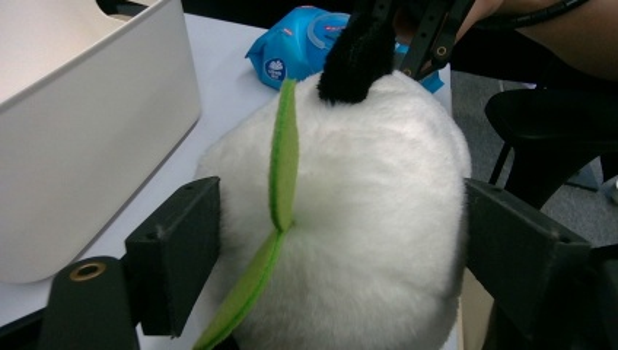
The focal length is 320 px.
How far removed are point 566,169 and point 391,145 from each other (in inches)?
18.80

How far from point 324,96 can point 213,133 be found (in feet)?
0.911

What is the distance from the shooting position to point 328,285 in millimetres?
74

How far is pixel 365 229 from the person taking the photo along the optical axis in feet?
0.246

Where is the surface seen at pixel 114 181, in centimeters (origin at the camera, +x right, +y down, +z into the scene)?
(-16.7, 0.5, 27.0)

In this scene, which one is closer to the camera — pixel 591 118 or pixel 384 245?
pixel 384 245

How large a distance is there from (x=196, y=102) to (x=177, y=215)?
0.307 meters

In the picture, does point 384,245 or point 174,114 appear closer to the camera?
point 384,245

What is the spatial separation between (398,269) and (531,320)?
0.028 m

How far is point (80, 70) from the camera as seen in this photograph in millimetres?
202

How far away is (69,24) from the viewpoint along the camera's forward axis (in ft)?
1.208

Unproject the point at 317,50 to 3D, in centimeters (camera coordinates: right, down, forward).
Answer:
(0.9, -14.7, 37.1)

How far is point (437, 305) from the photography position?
8.0 cm

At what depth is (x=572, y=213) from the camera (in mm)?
1158

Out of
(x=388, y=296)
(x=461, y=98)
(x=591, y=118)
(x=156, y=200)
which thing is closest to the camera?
(x=388, y=296)

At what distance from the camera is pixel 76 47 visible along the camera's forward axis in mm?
383

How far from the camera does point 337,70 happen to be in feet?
0.346
